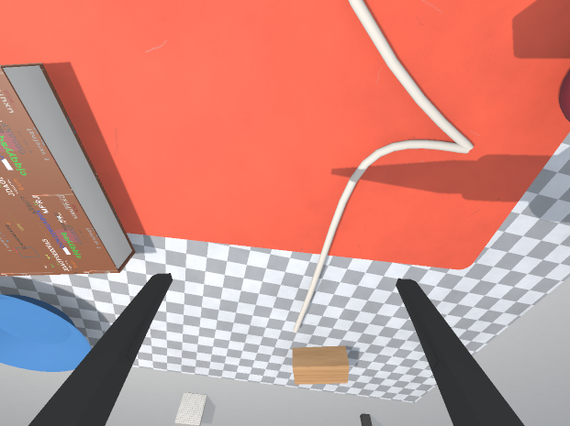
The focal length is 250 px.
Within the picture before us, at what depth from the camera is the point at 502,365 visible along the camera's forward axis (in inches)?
80.12

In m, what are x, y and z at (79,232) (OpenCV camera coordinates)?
(-0.162, 0.015, 0.201)

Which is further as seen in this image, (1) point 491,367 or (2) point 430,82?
(1) point 491,367

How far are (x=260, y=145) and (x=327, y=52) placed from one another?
74 mm

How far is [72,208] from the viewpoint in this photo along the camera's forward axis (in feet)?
0.62

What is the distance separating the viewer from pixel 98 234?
0.677ft

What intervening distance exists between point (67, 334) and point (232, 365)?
0.22 metres

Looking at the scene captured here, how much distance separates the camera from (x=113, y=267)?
0.725 feet

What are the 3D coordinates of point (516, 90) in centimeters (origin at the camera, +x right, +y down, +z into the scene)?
(15.3, -8.1, 16.7)

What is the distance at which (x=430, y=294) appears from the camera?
0.28m

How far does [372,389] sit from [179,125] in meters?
0.46

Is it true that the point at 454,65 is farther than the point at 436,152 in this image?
No

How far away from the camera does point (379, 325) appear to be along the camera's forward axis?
1.021ft

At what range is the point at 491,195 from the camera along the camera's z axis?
20.9 cm

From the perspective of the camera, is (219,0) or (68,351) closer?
(219,0)

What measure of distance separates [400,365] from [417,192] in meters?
0.29

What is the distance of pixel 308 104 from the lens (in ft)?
0.57
